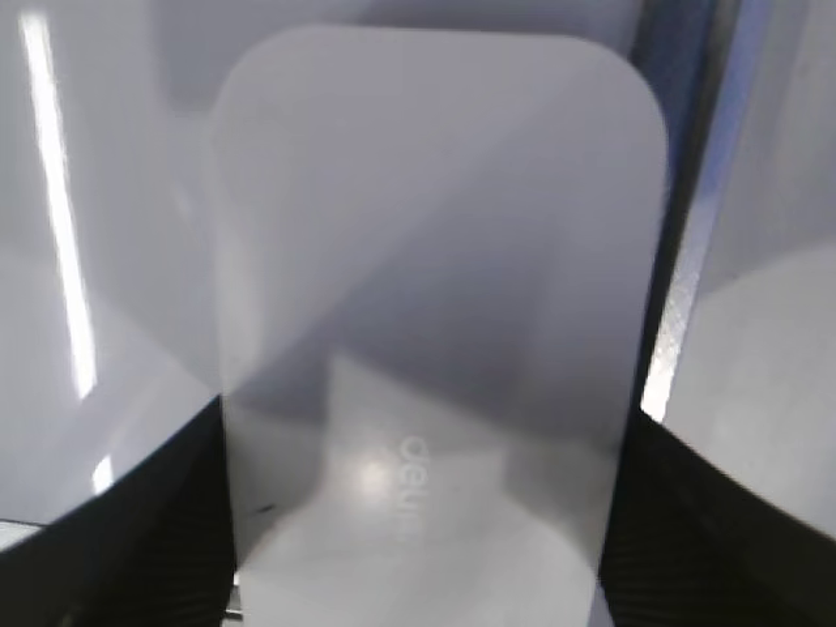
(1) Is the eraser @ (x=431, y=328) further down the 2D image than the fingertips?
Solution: no
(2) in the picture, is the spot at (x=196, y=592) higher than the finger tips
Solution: no
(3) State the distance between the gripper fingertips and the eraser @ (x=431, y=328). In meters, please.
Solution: 0.037 meters
